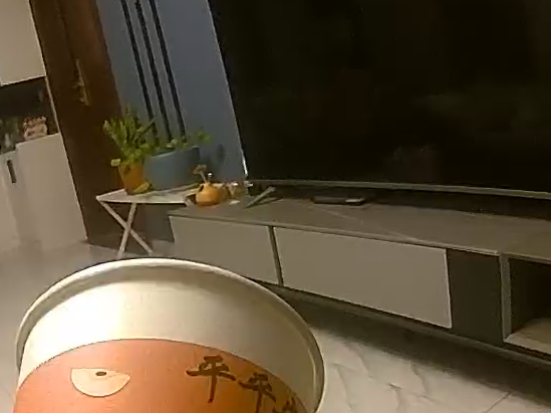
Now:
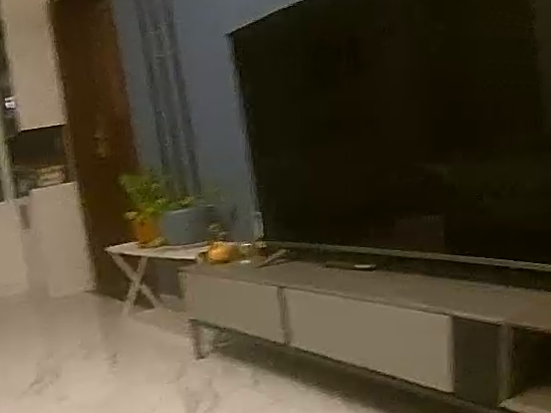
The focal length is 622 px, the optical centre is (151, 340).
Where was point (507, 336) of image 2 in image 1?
[506, 268]
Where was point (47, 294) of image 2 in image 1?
[39, 248]
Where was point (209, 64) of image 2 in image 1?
[184, 5]
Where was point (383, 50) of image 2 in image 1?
out of view
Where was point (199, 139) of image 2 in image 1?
[180, 80]
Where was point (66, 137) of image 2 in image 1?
[48, 88]
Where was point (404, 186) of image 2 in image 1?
[392, 116]
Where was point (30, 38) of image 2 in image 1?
out of view
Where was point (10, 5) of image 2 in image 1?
out of view
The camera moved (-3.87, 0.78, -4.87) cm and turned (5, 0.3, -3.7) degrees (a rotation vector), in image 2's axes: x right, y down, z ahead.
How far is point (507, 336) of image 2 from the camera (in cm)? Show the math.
In image 1: (506, 268)
Lens distortion: too large to triangulate
Depth ≈ 115.7 cm
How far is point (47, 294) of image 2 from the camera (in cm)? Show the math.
In image 1: (39, 248)
Lens distortion: small
Without the rotation = (39, 248) rotated by (-5, -0.3, 3.7) degrees = (41, 296)
Parallax in x = 41 − 47 = -6 px, too small to triangulate
Depth ≈ 466.3 cm
